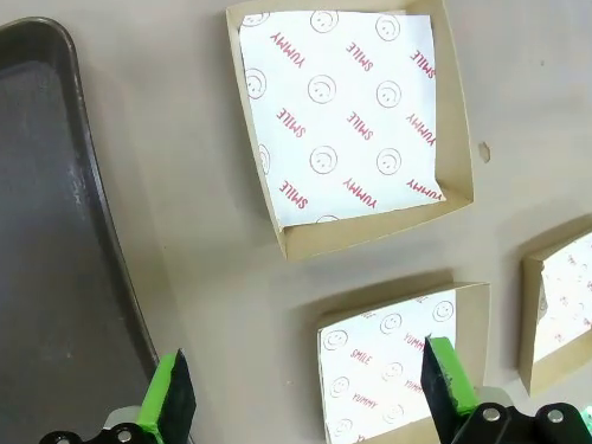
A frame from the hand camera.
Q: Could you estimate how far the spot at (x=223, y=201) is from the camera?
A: 25.3 centimeters
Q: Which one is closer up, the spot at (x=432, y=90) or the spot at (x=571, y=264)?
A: the spot at (x=432, y=90)
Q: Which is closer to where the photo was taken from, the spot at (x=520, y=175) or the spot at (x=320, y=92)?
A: the spot at (x=320, y=92)
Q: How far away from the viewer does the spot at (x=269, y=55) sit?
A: 23.7 centimeters
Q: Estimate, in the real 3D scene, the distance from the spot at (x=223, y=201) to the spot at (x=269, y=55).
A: 9.1 centimeters
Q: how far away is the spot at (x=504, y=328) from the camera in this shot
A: 33.5 centimeters
